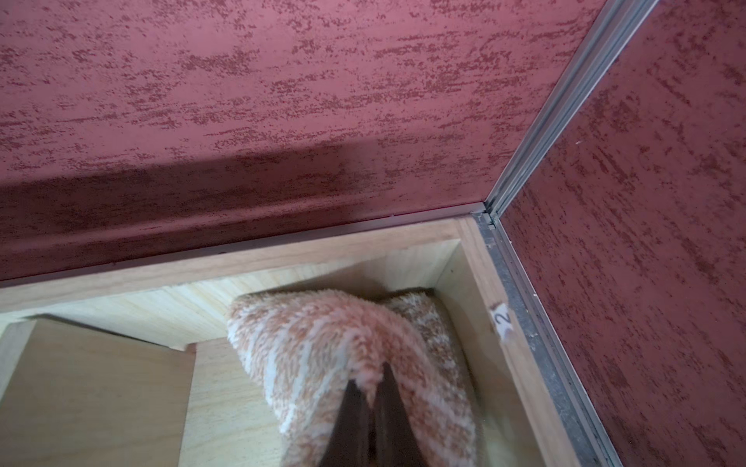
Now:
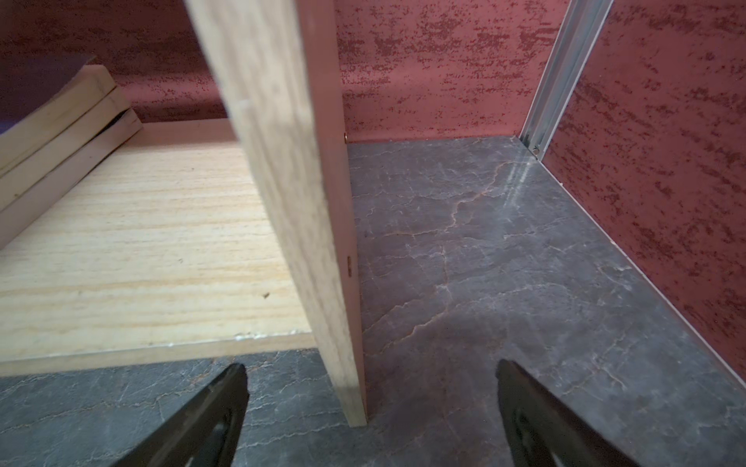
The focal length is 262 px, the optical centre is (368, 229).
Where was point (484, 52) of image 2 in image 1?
[463, 167]
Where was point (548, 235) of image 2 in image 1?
hidden
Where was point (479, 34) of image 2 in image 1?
[460, 160]
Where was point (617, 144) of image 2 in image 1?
[543, 241]
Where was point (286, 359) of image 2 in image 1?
hidden
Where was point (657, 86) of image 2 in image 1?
[565, 223]
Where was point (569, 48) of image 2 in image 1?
[520, 168]
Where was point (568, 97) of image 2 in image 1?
[518, 190]
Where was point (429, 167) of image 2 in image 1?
hidden
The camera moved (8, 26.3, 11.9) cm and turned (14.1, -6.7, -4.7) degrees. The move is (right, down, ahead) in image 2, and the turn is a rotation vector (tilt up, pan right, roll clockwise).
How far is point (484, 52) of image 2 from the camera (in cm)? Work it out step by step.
In image 1: (463, 167)
Lens distortion: small, but non-square pixels can throw off triangulation
Depth by eye ≈ 36.9 cm
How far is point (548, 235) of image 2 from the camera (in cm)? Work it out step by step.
In image 1: hidden, so can't triangulate
Depth by eye ≈ 27.0 cm
